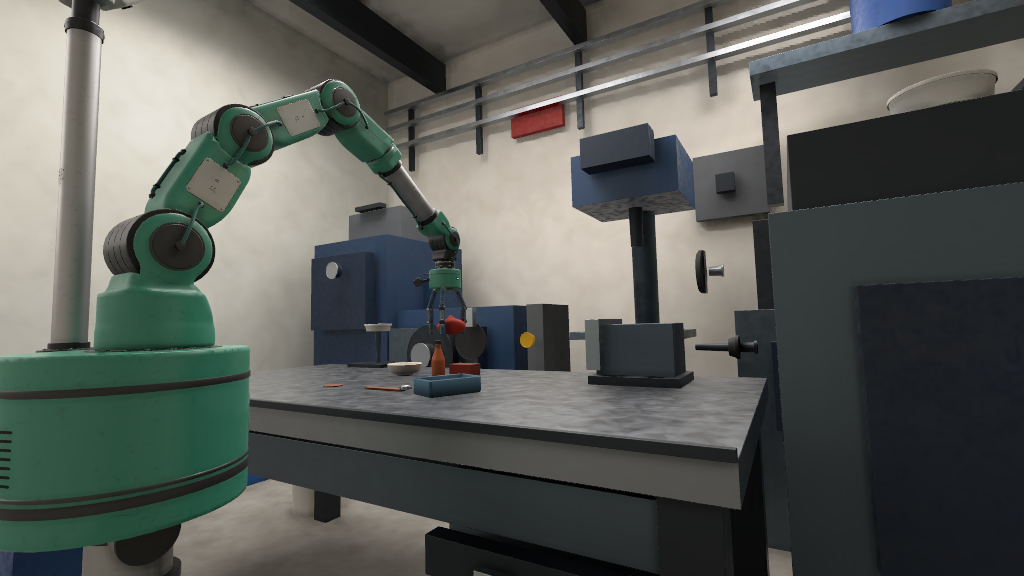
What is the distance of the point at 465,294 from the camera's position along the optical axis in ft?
17.32

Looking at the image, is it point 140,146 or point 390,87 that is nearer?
point 140,146

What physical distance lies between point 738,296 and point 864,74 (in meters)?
1.76

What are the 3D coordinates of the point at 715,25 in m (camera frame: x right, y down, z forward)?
(1.705, -2.200, 3.903)

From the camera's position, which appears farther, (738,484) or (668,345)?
(668,345)

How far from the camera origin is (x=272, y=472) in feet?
4.29

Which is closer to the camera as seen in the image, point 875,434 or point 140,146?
point 875,434

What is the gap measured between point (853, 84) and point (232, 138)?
14.033 feet

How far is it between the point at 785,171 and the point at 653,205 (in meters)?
1.38

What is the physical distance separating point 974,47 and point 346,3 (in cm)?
480.8

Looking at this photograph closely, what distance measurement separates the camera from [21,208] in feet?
10.12

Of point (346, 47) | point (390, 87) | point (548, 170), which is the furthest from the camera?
point (390, 87)

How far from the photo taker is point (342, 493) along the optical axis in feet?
3.81

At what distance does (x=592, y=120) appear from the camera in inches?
181.31

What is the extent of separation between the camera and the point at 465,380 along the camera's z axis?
1.43 meters

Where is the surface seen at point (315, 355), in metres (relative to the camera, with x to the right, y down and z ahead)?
(-1.825, 0.627, 4.325)

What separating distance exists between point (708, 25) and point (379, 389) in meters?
4.07

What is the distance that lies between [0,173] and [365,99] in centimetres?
350.4

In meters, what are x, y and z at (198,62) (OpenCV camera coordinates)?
(-2.759, -1.984, 4.098)

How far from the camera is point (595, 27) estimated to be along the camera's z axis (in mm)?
4644

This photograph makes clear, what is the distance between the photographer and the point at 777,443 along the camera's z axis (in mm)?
2158

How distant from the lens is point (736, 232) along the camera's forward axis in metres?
3.89

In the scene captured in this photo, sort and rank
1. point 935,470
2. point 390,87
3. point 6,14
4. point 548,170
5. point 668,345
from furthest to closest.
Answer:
point 390,87
point 548,170
point 6,14
point 668,345
point 935,470
